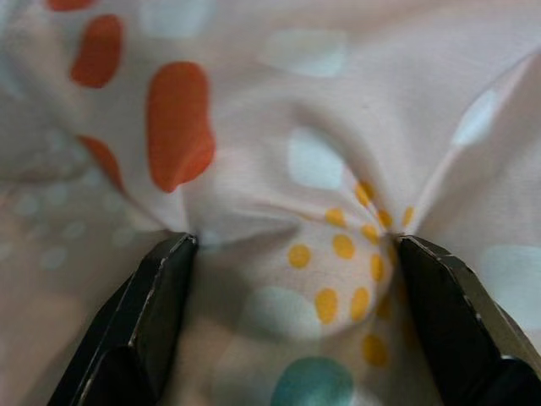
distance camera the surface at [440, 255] It's about 0.090 metres away.
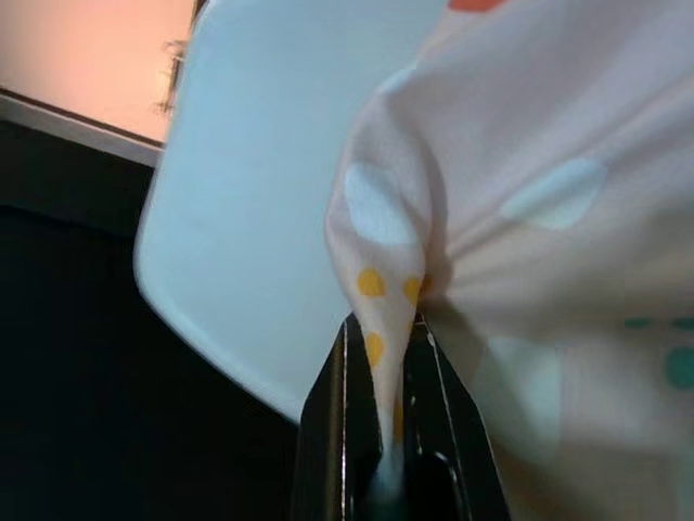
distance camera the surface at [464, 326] It's about 0.103 metres away.
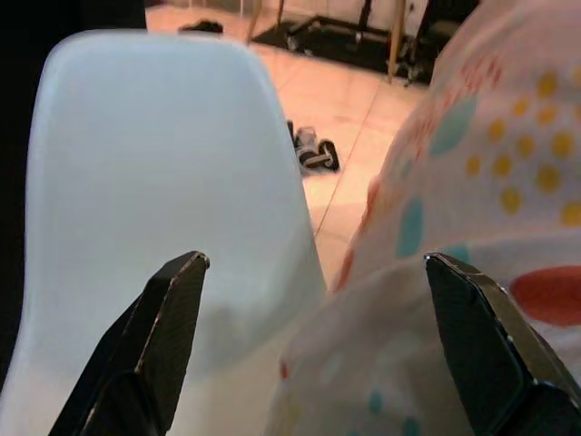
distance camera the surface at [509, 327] It's about 0.076 metres away.
